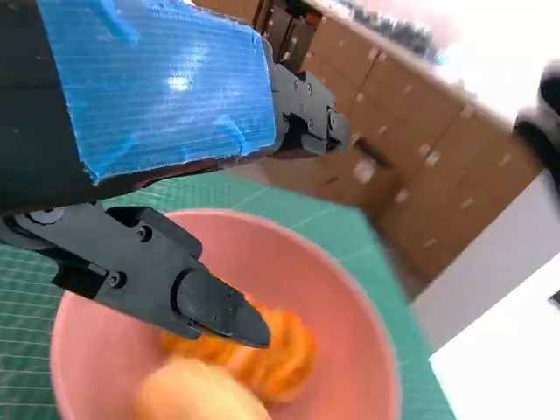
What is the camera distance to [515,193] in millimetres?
1430

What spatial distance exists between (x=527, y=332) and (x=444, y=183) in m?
0.934

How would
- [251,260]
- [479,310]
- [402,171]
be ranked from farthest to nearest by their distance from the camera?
[402,171], [479,310], [251,260]

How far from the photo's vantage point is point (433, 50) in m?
2.081

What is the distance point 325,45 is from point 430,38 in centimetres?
65.3

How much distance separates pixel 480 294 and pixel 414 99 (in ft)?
4.141

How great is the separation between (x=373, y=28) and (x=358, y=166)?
3.596 feet

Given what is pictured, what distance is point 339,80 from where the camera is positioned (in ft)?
7.207

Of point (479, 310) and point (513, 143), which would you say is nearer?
point (479, 310)

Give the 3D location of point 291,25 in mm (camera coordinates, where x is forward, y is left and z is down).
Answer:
(2475, -94, -1354)

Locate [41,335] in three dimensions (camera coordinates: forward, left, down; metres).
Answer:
(0.237, 0.166, 0.086)

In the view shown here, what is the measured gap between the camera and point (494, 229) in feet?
2.797

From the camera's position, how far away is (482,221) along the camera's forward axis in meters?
1.538

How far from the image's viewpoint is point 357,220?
547 millimetres

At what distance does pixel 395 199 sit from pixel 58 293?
72.51 inches

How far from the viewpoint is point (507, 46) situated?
176.2cm

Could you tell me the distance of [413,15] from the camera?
2.201m

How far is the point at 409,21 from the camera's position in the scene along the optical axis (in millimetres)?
2225

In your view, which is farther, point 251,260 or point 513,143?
point 513,143

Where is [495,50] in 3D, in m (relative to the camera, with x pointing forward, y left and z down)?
(1.806, -1.153, -0.862)

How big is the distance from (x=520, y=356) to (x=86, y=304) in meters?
1.094

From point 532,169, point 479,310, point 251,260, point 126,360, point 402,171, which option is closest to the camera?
point 126,360

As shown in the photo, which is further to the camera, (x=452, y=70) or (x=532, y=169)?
(x=452, y=70)
